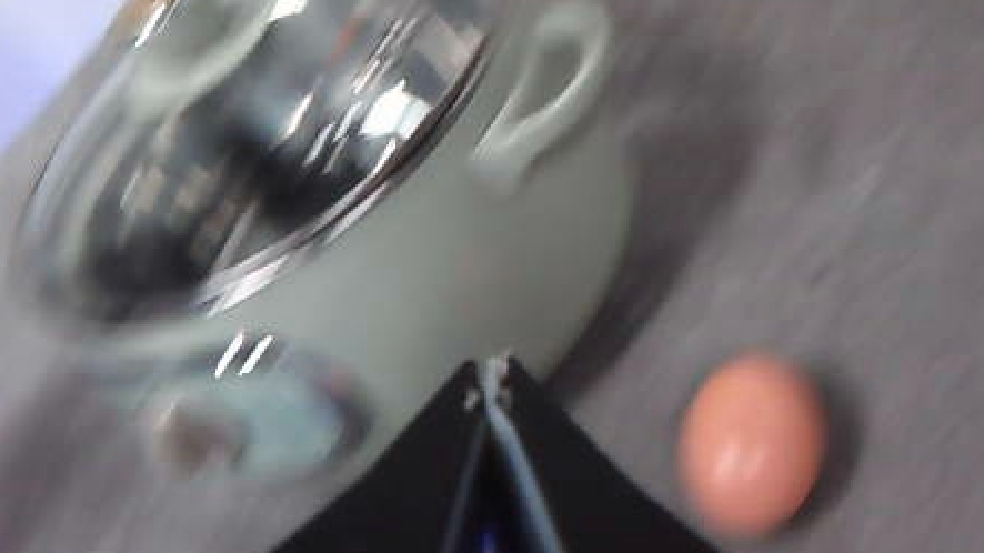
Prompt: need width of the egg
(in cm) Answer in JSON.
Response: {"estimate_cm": 4.8}

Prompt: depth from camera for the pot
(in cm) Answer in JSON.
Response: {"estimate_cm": 33.6}

